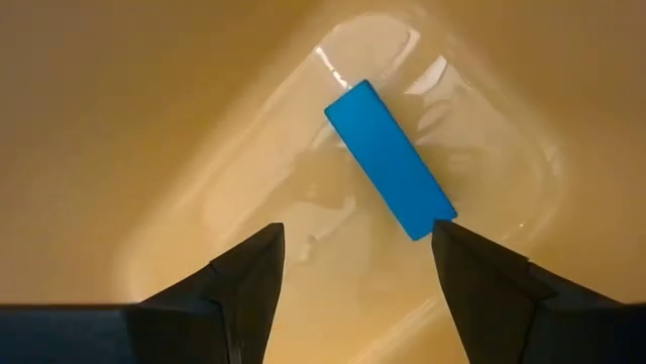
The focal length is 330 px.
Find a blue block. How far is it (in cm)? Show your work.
Location: (382, 150)
Opposite edges: (368, 176), (413, 146)
Span in pixels = sqrt((413 - 368)^2 + (176 - 146)^2) = 54 px
Actual span ≈ 2.2 cm
Depth = focal length * actual span / span in pixels = 330 * 2.2 / 54 = 13.4 cm
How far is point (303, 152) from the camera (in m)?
0.160
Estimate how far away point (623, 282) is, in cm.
11.0
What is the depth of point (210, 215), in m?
0.176
